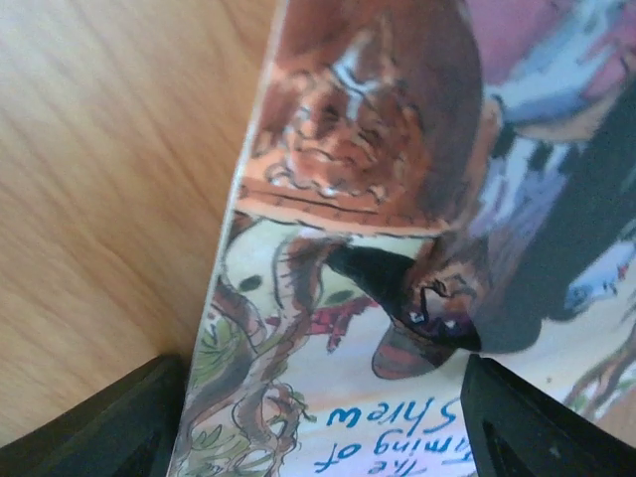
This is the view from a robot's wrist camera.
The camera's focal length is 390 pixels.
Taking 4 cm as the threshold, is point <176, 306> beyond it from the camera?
Yes.

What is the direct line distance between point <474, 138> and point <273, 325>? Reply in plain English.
The vector from point <474, 138> to point <273, 325> has a length of 5 cm.

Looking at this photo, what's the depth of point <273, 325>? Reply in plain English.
Seen from the camera, point <273, 325> lies at a depth of 8 cm.

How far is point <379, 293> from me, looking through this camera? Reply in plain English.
From the lens, point <379, 293> is about 8 cm away.

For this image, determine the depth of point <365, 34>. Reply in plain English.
In camera coordinates, point <365, 34> has a depth of 6 cm.

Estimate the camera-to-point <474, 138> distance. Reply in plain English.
The distance from the camera to point <474, 138> is 7 cm.

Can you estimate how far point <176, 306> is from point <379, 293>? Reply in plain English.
The distance of point <379, 293> from point <176, 306> is about 4 cm.

